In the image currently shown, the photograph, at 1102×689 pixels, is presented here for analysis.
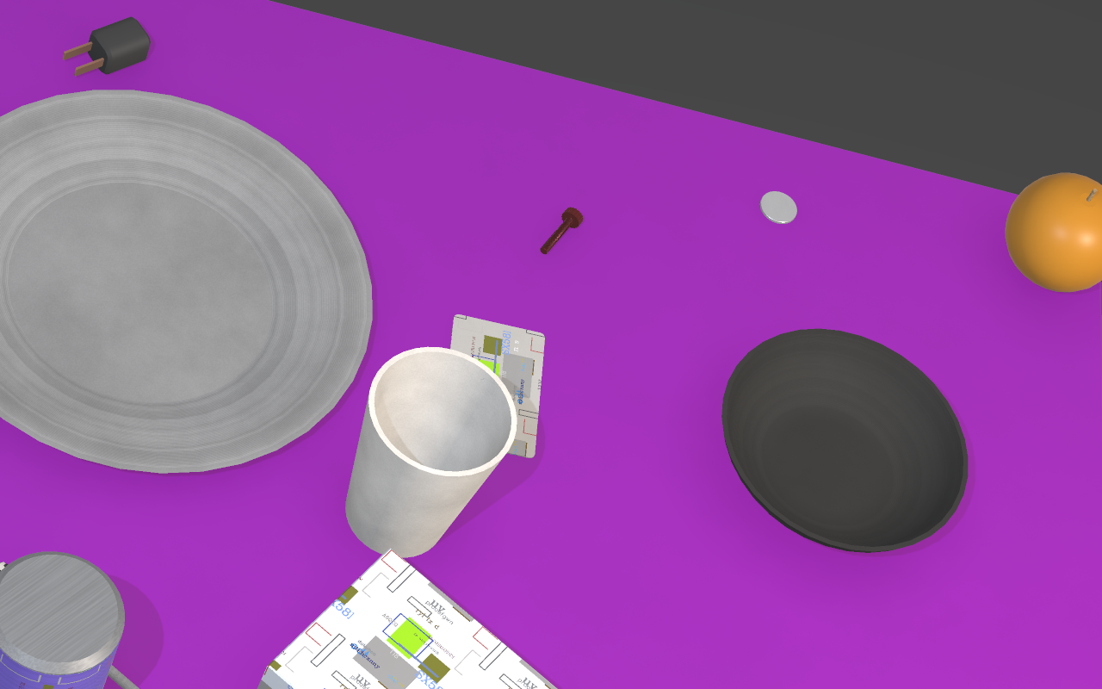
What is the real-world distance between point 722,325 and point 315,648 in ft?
1.249

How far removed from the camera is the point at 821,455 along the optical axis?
1852mm

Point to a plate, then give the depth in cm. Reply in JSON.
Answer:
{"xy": [170, 283], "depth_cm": 179.1}

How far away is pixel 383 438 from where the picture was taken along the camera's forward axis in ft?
5.419

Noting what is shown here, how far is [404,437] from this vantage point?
1.743 metres

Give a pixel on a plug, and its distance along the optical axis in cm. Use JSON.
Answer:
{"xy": [114, 47], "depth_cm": 185.0}

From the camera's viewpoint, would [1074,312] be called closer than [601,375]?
No

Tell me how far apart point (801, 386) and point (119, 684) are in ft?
1.487

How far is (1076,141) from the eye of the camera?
304.4 centimetres

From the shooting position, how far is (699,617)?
5.811 ft

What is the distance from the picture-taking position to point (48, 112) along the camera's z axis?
5.959 ft

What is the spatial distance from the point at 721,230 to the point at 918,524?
0.741 ft

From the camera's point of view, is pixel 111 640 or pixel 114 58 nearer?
pixel 111 640

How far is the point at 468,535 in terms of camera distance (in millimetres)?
1759

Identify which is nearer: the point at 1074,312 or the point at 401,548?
the point at 401,548

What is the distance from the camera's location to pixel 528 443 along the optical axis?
180.3 centimetres

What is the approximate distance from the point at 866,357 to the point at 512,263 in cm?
21.2

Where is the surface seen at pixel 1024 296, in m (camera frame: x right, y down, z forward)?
(0.287, -0.029, 1.968)

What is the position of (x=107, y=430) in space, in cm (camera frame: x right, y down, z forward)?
(-23.5, 4.5, 171.7)
